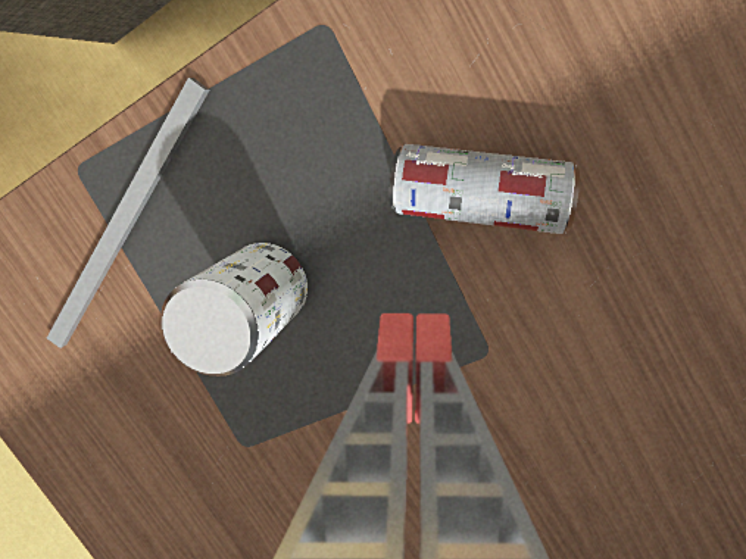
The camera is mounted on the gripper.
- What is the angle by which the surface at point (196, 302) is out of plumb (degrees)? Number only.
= 90
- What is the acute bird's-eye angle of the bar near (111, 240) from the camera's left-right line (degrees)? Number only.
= 55
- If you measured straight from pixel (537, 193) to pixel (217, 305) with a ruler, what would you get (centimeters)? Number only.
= 23.6
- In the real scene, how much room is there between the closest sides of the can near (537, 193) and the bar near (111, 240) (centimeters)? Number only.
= 16.8
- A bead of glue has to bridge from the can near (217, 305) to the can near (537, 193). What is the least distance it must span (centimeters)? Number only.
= 10.4
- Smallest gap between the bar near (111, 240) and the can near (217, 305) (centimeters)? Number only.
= 9.1
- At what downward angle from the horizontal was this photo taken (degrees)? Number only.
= 67
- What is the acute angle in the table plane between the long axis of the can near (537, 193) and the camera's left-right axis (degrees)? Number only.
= 4
